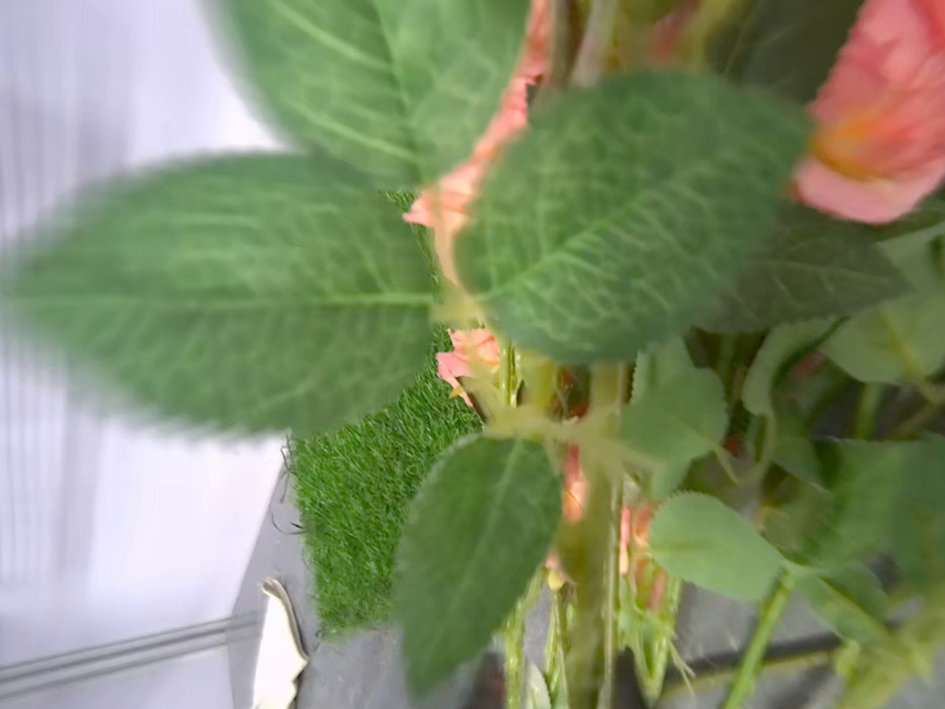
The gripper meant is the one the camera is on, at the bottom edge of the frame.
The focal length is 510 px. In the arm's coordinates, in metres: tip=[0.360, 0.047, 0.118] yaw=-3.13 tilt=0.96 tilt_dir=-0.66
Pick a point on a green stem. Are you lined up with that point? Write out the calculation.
Green stem: pixel (580, 583)
Where the gripper would land if lowered straight down: (797, 584)
Gap right in the picture ≈ 0.000 m
Gap up in the picture ≈ 0.017 m
Picture right, in the arm's axes = (cos(yaw), sin(yaw)) = (cos(-3.13), sin(-3.13)) = (-1.000, -0.012)
Picture up, in the arm's axes = (-sin(yaw), cos(yaw)) = (0.012, -1.000)
Move = gap right * picture right + gap up * picture up = 0.000 * (-1.000, -0.012) + 0.017 * (0.012, -1.000) = (0.000, -0.017) m
Goal = tip + move = (0.360, 0.047) + (0.000, -0.017) = (0.360, 0.030) m
Distance to move = sqrt(0.000^2 + (-0.017)^2) = 0.017 m
Lined up (within 0.02 m)? 0.017 < 0.02, so yes
